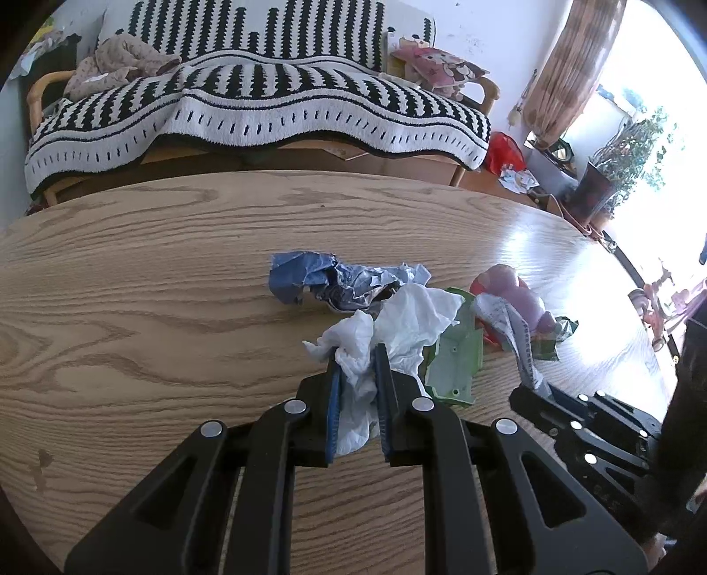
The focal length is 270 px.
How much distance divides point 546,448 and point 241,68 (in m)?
0.97

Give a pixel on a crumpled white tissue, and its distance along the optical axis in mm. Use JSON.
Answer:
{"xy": [398, 327], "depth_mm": 120}

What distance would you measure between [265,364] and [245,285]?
6.1 cm

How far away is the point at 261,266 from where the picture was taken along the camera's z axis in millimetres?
194

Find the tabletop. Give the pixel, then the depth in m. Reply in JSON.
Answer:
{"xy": [155, 274], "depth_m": 0.164}

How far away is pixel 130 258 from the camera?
0.16 metres

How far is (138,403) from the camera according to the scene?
110mm

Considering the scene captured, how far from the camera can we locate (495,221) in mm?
338

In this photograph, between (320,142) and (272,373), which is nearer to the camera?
(272,373)

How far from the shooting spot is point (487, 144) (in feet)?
2.90

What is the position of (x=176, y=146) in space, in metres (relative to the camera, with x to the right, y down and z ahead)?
(-0.443, -0.349, 0.501)

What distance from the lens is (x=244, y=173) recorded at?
0.26m

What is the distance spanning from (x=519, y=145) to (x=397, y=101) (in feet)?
6.69

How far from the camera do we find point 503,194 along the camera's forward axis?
5.558 ft

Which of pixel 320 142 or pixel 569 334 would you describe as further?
pixel 320 142

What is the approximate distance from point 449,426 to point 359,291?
0.349 ft

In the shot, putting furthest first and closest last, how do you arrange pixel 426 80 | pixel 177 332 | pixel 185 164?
pixel 426 80 → pixel 185 164 → pixel 177 332

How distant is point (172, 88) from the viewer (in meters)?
0.42

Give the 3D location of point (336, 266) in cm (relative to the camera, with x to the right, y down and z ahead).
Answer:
(-1.1, -1.2, 15.9)
